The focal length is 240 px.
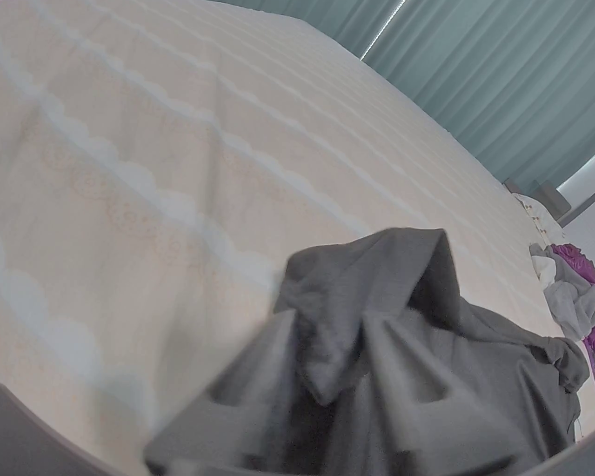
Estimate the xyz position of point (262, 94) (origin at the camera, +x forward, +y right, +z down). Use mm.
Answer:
(230, -42, -152)

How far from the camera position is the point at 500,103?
3.196 ft

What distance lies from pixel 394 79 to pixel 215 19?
3.946ft

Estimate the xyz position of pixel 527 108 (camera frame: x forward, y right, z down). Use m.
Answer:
(0.920, 1.397, -0.739)

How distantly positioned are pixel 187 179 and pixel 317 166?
0.371 feet

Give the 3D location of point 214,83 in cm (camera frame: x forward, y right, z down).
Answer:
(19.9, -8.5, -14.5)

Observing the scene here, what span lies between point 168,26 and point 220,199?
11.31 inches

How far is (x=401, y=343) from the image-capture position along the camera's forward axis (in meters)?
0.072

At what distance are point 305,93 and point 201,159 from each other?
0.706ft

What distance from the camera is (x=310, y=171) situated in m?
0.195

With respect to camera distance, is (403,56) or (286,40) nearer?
(286,40)

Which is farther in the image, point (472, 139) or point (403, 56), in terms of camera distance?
point (472, 139)

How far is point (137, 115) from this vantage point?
0.136 m

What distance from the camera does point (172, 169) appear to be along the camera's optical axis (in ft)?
0.429

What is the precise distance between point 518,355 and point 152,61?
1.509 ft

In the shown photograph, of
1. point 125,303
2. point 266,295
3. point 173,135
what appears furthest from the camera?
point 173,135

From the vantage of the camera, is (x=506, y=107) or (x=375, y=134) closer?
(x=375, y=134)

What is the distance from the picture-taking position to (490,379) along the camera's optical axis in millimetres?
149

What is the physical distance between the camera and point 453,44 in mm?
863

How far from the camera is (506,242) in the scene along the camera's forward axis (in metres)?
0.412

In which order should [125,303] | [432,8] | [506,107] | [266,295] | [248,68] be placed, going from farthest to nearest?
[506,107]
[432,8]
[248,68]
[266,295]
[125,303]

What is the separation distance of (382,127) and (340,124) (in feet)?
0.448

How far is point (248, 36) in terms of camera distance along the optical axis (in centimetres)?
33.1
